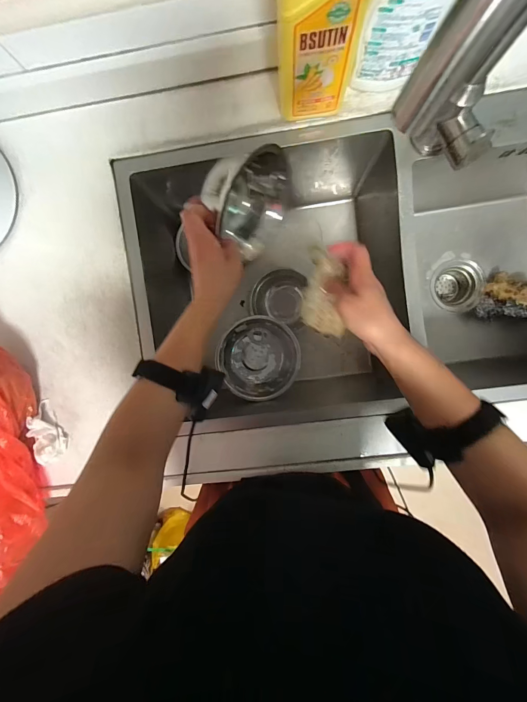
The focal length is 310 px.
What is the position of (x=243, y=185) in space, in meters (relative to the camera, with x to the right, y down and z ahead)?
(-0.027, -0.230, 0.429)

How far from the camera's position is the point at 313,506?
0.395 meters

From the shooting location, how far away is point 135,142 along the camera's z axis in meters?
0.463

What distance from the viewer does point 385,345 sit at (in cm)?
31.5

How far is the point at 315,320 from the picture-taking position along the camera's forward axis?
1.203 ft

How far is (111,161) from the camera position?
465mm

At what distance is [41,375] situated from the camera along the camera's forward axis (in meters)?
0.495

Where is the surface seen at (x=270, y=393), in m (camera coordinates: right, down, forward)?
(0.013, 0.077, 0.560)

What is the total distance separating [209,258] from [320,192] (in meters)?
0.412

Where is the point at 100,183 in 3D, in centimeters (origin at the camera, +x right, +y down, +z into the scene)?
(-24.7, -25.4, 46.9)

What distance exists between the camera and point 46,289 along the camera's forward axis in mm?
485

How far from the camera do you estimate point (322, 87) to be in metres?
0.376

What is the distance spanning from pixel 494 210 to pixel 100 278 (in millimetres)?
741

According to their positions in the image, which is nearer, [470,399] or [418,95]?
[418,95]

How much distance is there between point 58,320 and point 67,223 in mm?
150

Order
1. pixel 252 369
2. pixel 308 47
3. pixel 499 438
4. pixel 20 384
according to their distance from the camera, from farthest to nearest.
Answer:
pixel 252 369 > pixel 20 384 > pixel 308 47 > pixel 499 438

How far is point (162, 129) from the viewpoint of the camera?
1.510 ft

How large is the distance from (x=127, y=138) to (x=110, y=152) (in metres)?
0.034

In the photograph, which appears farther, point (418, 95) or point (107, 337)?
point (107, 337)

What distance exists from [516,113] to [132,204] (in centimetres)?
55.3

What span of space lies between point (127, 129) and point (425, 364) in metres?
0.527

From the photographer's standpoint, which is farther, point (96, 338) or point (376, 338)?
point (96, 338)

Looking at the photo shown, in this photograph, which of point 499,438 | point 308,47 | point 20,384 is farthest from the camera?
point 20,384
